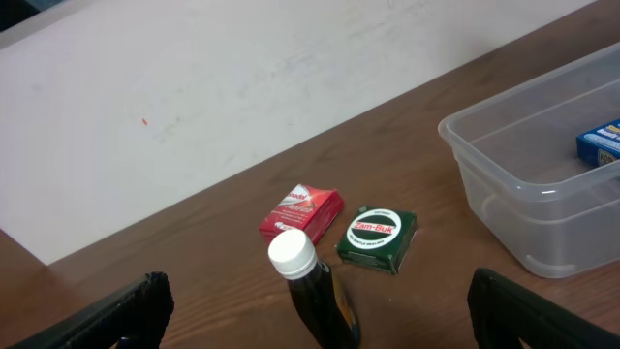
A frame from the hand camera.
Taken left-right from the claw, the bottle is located 0.8 centimetres right.
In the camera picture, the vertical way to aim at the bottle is down.
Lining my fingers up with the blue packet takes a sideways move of 25.9 centimetres right.
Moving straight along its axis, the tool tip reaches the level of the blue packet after 19.7 centimetres.
